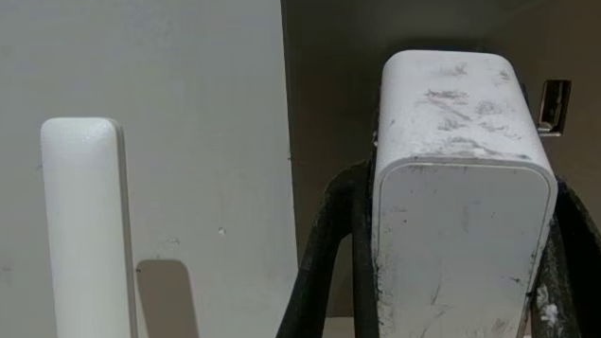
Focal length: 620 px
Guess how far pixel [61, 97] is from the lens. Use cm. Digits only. 16.6
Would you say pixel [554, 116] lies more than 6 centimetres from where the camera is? Yep
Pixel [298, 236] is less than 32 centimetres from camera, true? Yep
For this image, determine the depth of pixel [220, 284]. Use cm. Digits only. 18.3
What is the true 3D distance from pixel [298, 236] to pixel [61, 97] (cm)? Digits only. 6.9
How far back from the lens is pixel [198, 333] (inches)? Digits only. 7.5
